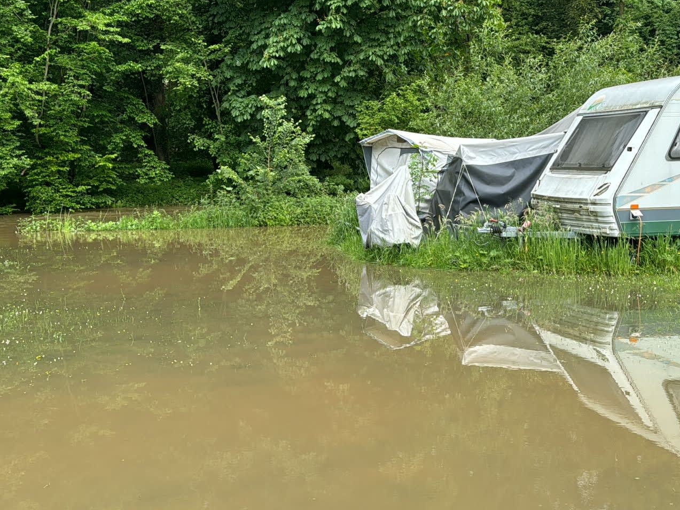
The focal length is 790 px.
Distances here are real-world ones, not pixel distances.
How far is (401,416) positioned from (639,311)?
4508mm

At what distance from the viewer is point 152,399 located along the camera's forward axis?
6.37m

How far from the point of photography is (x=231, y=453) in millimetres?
5266

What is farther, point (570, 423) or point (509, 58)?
point (509, 58)

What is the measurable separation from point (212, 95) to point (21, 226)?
866 centimetres

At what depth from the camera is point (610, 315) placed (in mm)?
9107

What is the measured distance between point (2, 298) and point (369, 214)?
20.6 ft

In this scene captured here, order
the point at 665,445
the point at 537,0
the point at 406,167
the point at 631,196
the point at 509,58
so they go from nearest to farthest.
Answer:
the point at 665,445 < the point at 631,196 < the point at 406,167 < the point at 509,58 < the point at 537,0

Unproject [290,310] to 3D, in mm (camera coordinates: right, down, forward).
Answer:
(-625, 688, 9862)

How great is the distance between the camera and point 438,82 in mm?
23978

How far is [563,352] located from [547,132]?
6820 millimetres

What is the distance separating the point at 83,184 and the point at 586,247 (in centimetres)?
1837

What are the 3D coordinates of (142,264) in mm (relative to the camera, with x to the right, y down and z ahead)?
(-3494, 160, 13825)

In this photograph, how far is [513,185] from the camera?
13.6 meters

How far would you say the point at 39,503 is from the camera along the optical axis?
456 centimetres

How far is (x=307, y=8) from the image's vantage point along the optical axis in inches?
935

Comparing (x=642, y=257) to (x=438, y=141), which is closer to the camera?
(x=642, y=257)

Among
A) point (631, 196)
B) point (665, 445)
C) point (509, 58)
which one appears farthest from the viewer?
point (509, 58)

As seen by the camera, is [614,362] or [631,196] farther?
[631,196]

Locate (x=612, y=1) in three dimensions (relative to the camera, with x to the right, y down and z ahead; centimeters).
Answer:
(1118, -1041, 3255)

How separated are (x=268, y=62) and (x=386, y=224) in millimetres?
11660

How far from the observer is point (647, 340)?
7.91 m

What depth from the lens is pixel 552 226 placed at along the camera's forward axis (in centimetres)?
1210
